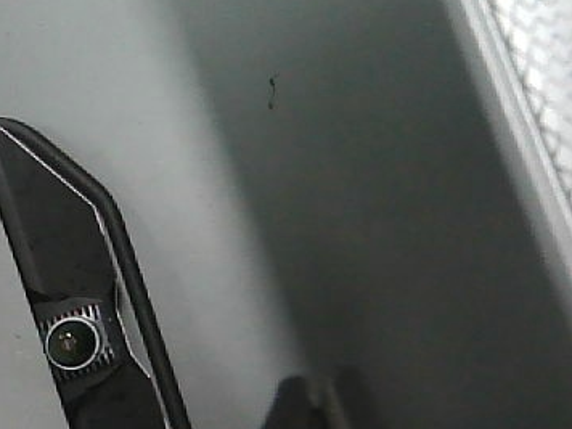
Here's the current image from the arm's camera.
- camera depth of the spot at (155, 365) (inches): 33.8
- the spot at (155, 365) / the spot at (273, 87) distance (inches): 14.0
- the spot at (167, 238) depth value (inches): 37.1
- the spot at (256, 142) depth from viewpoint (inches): 37.7
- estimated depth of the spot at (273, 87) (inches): 37.7
